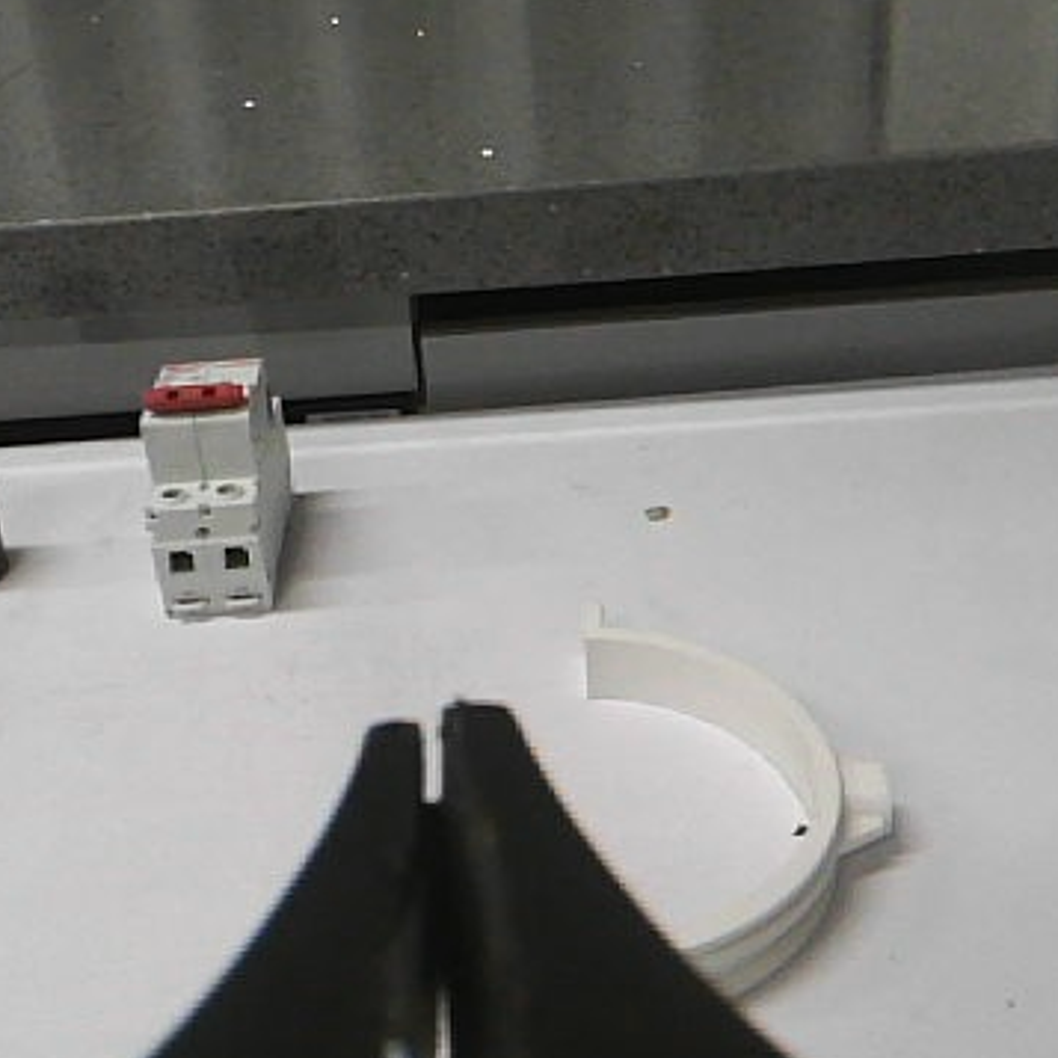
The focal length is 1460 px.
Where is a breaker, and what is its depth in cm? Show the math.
Position in the image: (214, 419)
Endpoints: (209, 361), (226, 612)
Size in the image = sqrt((226 - 209)^2 + (612 - 361)^2) = 252 px
Real size ≈ 8.3 cm
Distance = focal length * real size / size in the image = 1460 * 8.3 / 252 = 48.1 cm
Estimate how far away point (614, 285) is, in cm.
59.1
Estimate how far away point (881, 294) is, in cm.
57.8
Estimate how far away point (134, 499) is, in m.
0.556
